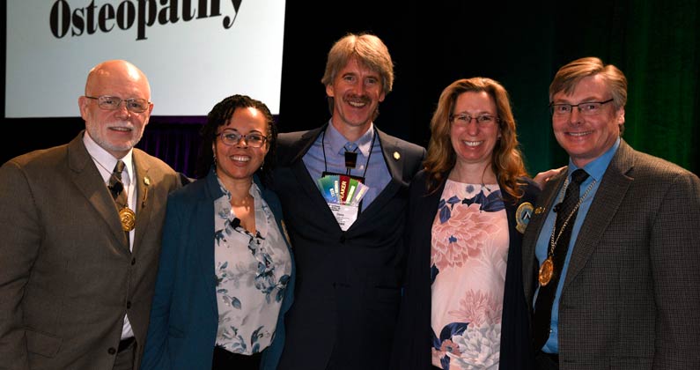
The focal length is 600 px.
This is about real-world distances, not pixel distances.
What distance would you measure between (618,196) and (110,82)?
197 centimetres

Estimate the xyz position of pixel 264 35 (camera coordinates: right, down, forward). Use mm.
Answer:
(-735, -1285, 5129)

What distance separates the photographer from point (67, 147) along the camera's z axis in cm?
231

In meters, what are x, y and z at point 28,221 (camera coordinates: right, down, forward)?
(-1.12, 0.13, 2.07)

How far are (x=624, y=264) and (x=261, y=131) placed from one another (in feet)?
4.86

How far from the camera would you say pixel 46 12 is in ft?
21.3

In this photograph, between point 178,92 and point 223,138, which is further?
point 178,92

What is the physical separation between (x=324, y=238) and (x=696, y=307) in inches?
56.0

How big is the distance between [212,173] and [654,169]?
1.69m

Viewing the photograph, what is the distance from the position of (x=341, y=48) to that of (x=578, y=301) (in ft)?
5.41

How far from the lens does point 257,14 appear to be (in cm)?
516

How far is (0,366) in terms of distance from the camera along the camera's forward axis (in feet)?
6.63

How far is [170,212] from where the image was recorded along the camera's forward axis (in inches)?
94.1

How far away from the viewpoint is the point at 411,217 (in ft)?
8.81

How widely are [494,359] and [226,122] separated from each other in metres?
1.46

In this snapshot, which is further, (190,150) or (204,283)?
(190,150)

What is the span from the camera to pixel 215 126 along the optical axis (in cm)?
252

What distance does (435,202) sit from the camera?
102 inches

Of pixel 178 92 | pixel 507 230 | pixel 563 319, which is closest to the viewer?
pixel 563 319

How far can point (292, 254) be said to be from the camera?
102 inches

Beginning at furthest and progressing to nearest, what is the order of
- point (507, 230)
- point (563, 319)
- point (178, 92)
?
point (178, 92)
point (507, 230)
point (563, 319)

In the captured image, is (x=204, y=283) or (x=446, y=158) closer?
(x=204, y=283)

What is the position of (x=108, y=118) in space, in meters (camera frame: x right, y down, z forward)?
(-0.95, -0.26, 2.35)
